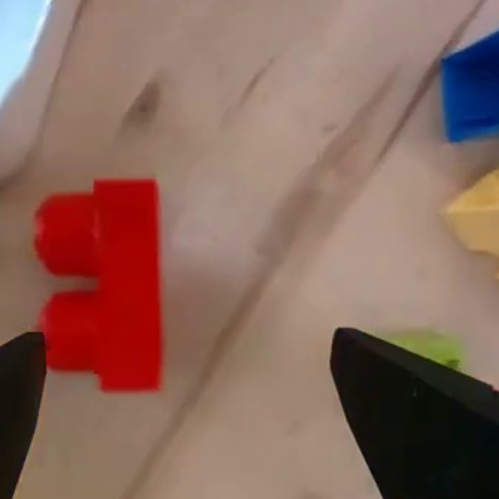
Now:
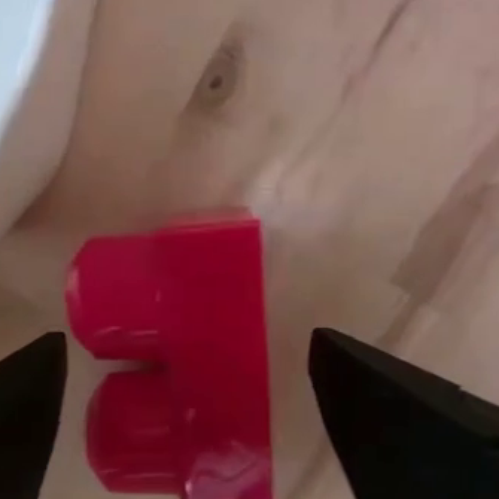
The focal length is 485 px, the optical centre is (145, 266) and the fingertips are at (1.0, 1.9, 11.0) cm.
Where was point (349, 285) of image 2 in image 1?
[226, 248]
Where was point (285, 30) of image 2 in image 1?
[188, 80]
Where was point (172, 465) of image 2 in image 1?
[96, 353]
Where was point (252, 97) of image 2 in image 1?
[166, 119]
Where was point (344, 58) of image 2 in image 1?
[224, 99]
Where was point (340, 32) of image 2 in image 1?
[222, 84]
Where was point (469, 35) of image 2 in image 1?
[299, 95]
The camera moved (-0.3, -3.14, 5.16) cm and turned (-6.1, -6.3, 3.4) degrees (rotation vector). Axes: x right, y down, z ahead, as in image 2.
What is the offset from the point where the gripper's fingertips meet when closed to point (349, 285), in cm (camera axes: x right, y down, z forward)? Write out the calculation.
In image 1: (226, 248)
Lens distortion: small
With the camera's turn undone = (226, 248) rotated by (6.1, 6.3, -3.4) degrees = (280, 188)
Parallax in y = 188 - 285 = -97 px
Pixels from centre = 188 - 266 = -78 px
Depth = (focal length × move down - pixels from centre × move ahead) / parallax = (485 × (-3.14) - (-78) × 5.16) / (-97) = (-1522.9 - (-402.48)) / (-97) = -1120.42 / (-97) = 11.6 cm
Right of the camera = (x - centre x) × depth / focal length = (349 - 145) × 11.6 / 485 = 4.9 cm
Down from the camera = (y - centre y) × depth / focal length = (285 - 266) × 11.6 / 485 = 0.5 cm
Offset = (right, down, depth) - fingertips = (4.9, 0.5, 11.6) - (1.0, 1.9, 11.0) = (3.9, -1.4, 0.6) cm
If I closed now, would that point be between the fingertips? maybe
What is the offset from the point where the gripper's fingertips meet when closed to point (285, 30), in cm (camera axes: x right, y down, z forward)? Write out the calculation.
In image 1: (188, 80)
Lens distortion: small
With the camera's turn undone = (188, 80) rotated by (6.1, 6.3, -3.4) degrees = (232, 11)
Parallax in x = 232 - 285 = -53 px
Pixels from centre = 232 - 145 = 87 px
Depth = (focal length × move right - pixels from centre × move ahead) / parallax = (485 × (-0.3) - 87 × 5.16) / (-53) = (-145.5 - 448.92) / (-53) = -594.42 / (-53) = 11.2 cm
Right of the camera = (x - centre x) × depth / focal length = (285 - 145) × 11.2 / 485 = 3.2 cm
Down from the camera = (y - centre y) × depth / focal length = (30 - 266) × 11.2 / 485 = -5.4 cm
Offset = (right, down, depth) - fingertips = (3.2, -5.4, 11.2) - (1.0, 1.9, 11.0) = (2.2, -7.3, 0.2) cm
If I closed now, would that point be between the fingertips? no
